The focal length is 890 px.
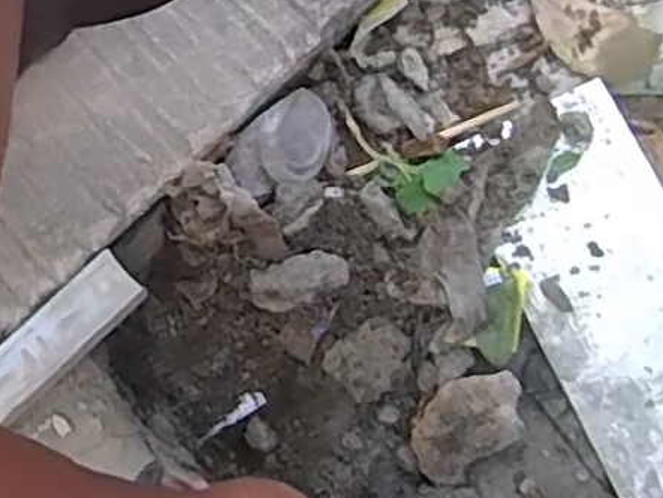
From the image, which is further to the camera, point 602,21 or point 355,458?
point 602,21

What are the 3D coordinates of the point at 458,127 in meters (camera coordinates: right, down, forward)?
(0.083, -0.079, 0.581)

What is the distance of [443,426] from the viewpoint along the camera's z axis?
513 mm

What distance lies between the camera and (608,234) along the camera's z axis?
0.546 metres

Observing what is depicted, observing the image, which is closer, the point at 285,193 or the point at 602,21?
the point at 285,193

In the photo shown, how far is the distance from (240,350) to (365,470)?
0.102m

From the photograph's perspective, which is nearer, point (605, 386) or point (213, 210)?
point (213, 210)

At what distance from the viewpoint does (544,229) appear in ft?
1.803

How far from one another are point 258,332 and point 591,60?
0.946 ft

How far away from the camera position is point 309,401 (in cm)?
54.6

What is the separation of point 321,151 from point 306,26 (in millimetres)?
78

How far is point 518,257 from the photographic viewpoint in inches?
21.59

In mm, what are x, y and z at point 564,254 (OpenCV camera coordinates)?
(141, 3, 549)

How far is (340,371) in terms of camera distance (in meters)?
0.529

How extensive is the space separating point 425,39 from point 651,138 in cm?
16.0

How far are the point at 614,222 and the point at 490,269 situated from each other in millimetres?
81

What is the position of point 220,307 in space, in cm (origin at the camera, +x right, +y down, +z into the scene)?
(-6.7, 3.5, 53.7)

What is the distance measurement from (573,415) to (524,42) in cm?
24.6

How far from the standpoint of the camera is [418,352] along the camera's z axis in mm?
541

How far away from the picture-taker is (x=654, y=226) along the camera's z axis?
0.548 m

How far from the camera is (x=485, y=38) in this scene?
1.955ft

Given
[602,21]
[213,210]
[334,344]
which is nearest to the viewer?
[213,210]

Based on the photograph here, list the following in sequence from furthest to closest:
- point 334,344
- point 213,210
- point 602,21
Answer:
point 602,21 > point 334,344 > point 213,210
